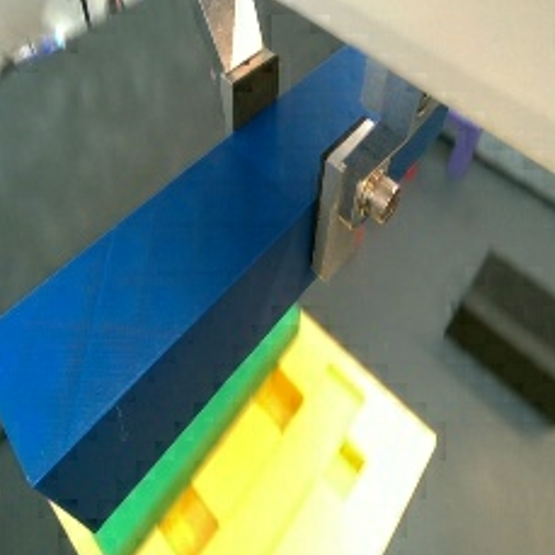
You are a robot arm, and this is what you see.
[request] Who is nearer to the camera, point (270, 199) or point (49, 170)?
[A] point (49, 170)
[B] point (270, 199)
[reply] B
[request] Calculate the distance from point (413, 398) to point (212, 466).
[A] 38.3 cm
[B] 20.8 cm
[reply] B
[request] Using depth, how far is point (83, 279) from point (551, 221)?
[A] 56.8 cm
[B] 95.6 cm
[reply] A
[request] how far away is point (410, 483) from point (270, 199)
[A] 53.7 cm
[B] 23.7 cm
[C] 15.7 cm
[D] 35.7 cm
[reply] B
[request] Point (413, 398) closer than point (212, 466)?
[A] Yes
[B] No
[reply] B
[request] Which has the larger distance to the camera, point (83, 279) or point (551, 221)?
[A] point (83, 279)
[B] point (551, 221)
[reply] B
